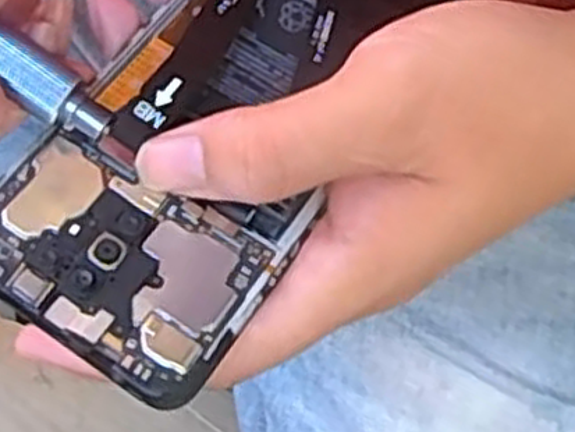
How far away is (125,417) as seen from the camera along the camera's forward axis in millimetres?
964

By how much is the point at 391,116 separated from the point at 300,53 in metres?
0.052

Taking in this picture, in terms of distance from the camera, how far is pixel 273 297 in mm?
244

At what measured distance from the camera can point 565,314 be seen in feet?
1.370

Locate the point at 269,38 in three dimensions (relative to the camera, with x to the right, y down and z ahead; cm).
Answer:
(-0.5, -5.2, 27.6)

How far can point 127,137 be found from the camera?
0.249 m

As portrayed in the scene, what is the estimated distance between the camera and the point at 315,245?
0.246 m

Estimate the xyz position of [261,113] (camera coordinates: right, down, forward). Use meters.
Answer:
(-0.007, -0.025, 0.231)

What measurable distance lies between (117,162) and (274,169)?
4.7cm

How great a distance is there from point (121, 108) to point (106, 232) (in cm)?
3.6

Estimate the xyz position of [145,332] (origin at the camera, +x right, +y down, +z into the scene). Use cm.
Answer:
(-3.4, 2.8, 23.1)

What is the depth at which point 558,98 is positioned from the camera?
9.65 inches

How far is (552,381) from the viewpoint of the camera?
41.3 centimetres

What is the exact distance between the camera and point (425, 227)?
23.9 cm

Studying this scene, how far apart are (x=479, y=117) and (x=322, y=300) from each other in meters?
0.059

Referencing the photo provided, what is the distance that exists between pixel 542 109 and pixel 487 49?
20 mm

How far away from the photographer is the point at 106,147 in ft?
0.814

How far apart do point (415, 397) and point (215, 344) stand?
208 millimetres
